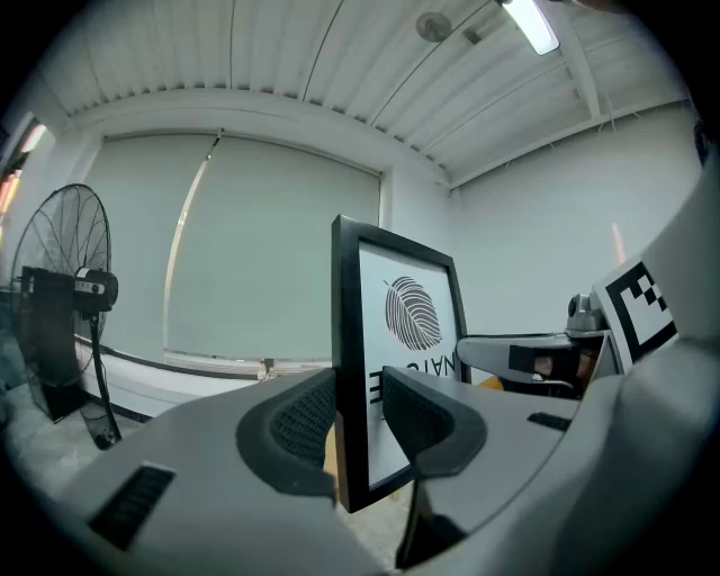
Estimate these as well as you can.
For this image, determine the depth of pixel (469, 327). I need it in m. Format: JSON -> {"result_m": 2.12}
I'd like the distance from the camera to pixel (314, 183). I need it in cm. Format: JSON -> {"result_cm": 167}
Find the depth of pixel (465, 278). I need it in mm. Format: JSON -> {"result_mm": 2245}
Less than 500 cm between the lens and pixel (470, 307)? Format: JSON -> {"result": true}
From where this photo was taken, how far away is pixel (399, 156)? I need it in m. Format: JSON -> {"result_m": 1.83}
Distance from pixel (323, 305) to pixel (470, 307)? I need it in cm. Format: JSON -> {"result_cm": 198}
